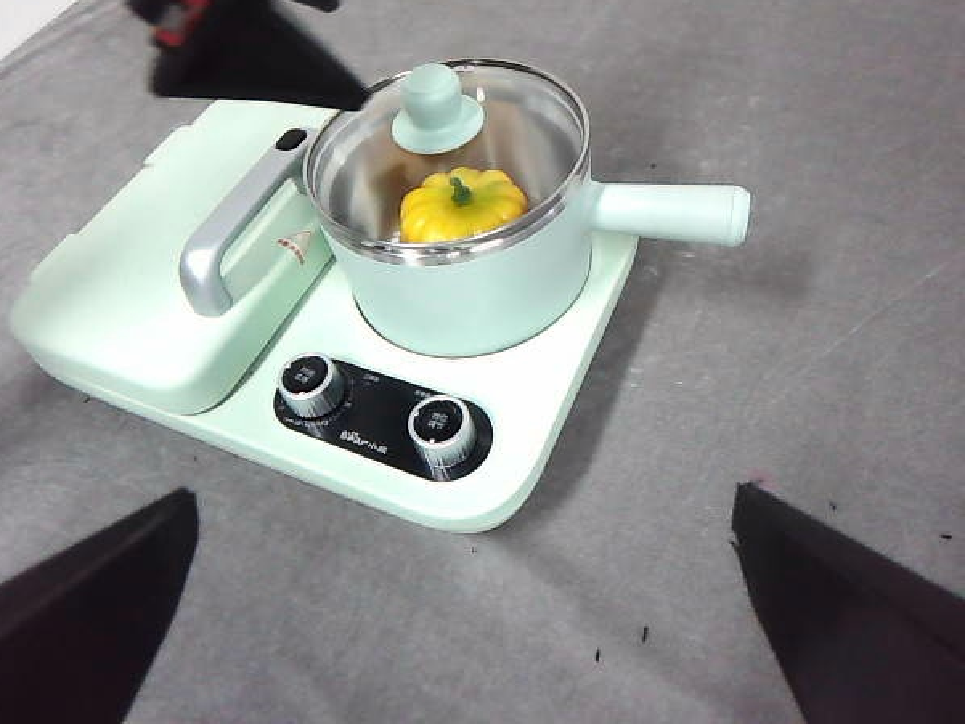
Work out where to send the fingers, relative to themselves, to reach the lid located at (480,114). Use millimetres. No need to be exact. Digits only. Count right and down and forward as positive.

+9, -43, +291

How far does the hand need to go straight ahead to be even with the yellow pumpkin? Use millimetres. No need to be exact. Digits only.

317

